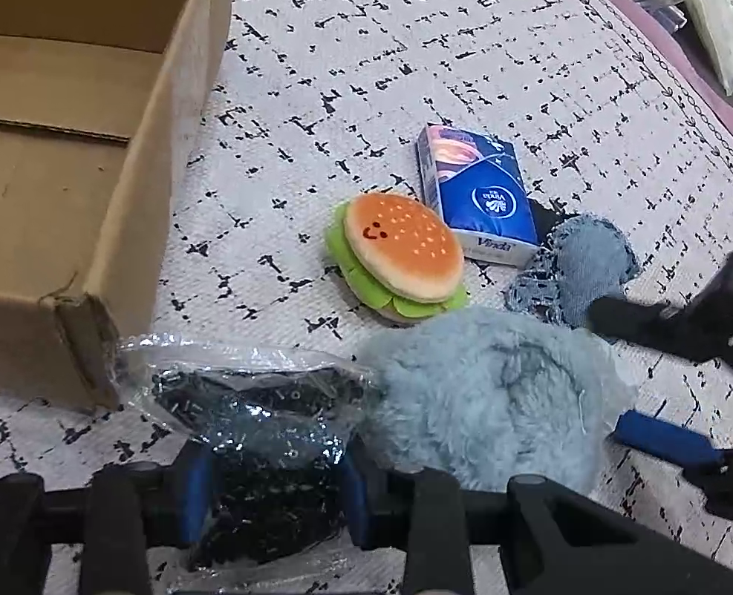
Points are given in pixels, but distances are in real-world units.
Question: Distance between the spot at pixel column 711, row 110 and the spot at pixel column 679, row 37 please
Answer: 0.256m

Question: Distance of the spot at pixel column 713, row 67 from the lens?
Answer: 0.636m

Question: Guess how far the spot at pixel column 37, row 87 is from the lens.
Answer: 0.221m

Question: For this image, is the spot at pixel column 169, row 279 less than 0.1m away from the camera?
Answer: no

Question: How far is the spot at pixel column 169, row 279 to the spot at pixel column 678, row 47?
Answer: 0.659m

Question: Distance, the spot at pixel column 37, row 87 to the spot at pixel column 463, row 353?
Answer: 0.230m

